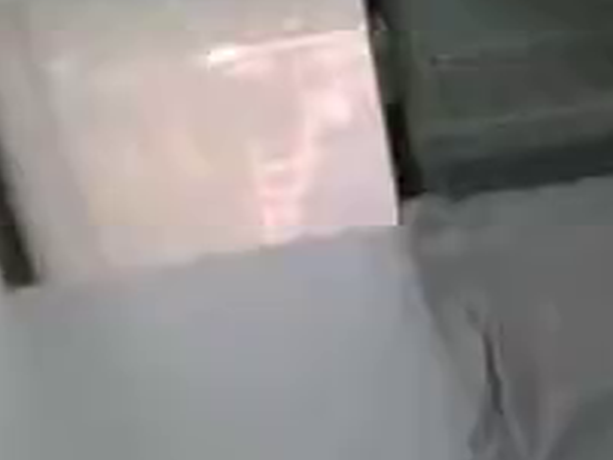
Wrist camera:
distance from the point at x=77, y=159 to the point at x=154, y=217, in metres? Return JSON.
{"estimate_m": 0.15}
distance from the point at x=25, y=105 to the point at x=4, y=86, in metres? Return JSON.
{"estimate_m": 0.04}
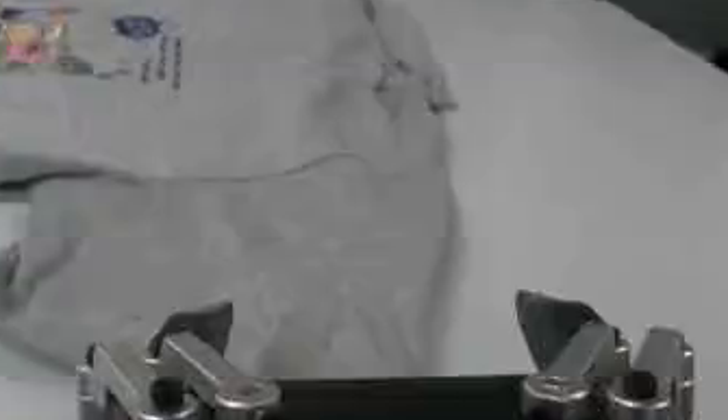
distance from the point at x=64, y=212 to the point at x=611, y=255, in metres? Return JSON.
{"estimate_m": 0.24}
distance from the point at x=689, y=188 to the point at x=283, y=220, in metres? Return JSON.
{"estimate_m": 0.23}
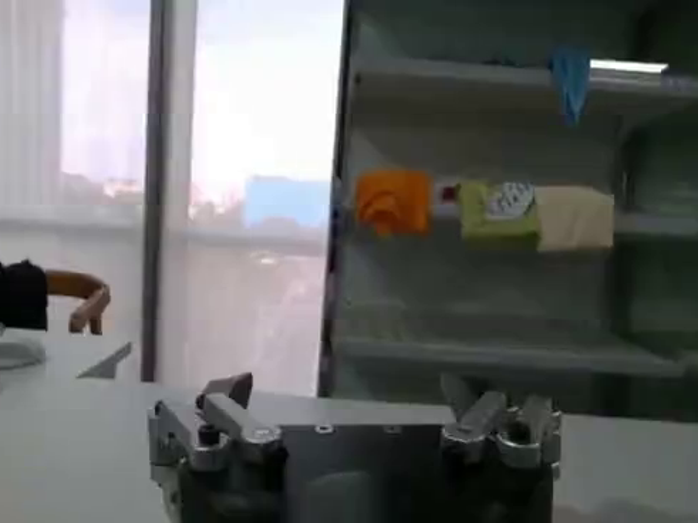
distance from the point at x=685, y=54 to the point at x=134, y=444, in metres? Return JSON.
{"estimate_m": 1.86}
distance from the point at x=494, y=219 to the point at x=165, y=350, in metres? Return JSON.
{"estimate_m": 1.35}
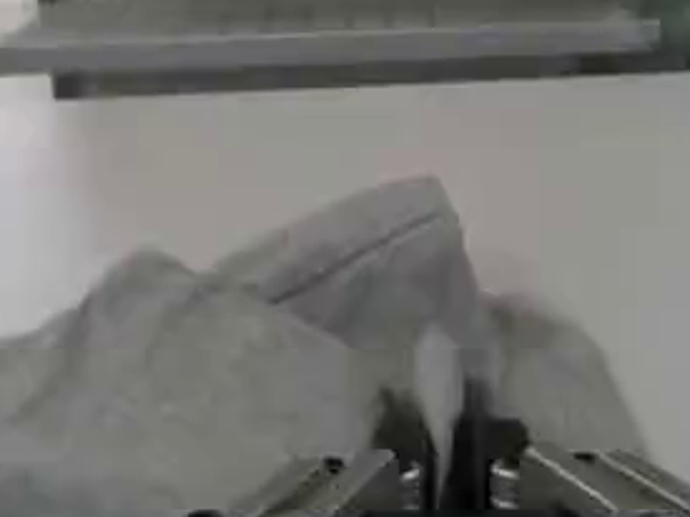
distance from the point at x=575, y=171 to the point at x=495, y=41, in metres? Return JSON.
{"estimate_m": 0.79}
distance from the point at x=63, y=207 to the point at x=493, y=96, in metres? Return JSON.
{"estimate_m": 0.26}
